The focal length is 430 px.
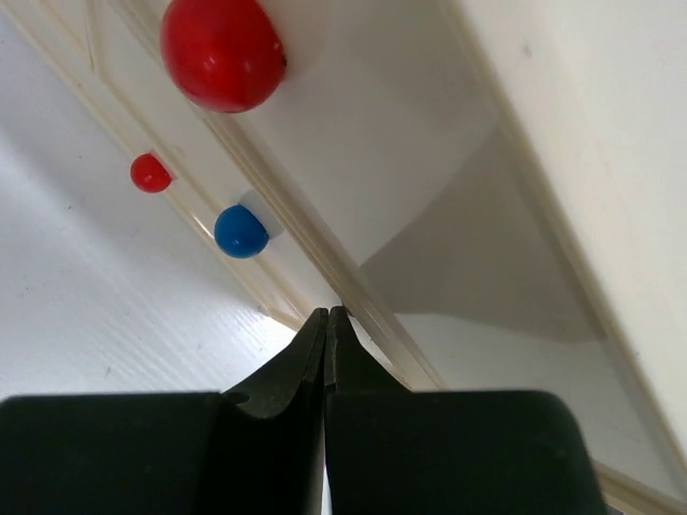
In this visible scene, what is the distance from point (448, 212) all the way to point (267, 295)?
18.4 cm

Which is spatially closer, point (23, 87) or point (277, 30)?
point (277, 30)

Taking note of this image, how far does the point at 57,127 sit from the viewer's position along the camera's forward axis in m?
0.219

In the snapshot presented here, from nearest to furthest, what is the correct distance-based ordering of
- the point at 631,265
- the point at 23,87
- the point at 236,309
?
1. the point at 631,265
2. the point at 23,87
3. the point at 236,309

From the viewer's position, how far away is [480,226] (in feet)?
0.212

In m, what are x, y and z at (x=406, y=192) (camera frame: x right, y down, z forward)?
(0.010, -0.011, 0.071)

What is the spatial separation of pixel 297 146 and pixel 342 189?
1.3 cm

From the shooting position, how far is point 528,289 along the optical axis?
0.219 feet

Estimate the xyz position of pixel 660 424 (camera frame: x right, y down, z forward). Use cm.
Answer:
(5.2, 2.7, 7.0)

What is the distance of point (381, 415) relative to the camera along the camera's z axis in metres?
0.033

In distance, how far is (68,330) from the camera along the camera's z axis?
0.744 feet

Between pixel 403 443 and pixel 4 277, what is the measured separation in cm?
25.3

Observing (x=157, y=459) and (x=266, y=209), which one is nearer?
(x=157, y=459)

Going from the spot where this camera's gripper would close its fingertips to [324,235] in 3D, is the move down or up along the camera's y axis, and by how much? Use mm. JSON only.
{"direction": "up", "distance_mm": 26}

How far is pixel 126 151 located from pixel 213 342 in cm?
12.2

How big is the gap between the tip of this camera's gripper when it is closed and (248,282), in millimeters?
118

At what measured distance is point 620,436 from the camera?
0.080 m

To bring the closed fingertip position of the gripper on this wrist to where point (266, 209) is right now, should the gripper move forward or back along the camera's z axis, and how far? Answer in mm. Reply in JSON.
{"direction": "back", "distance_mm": 18}

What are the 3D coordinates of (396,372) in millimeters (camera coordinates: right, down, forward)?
(18, 39, 147)

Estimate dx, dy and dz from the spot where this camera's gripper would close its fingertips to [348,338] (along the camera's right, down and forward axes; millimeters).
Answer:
(6, 1, -39)

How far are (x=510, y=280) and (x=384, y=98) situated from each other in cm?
3.5

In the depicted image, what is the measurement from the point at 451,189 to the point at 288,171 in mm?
46

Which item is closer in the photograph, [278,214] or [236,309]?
[278,214]

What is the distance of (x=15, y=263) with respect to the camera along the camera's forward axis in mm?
214

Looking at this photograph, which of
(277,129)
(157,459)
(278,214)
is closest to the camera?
(157,459)

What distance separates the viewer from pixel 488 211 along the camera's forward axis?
6.1 cm

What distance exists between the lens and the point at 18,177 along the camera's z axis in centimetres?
21.2
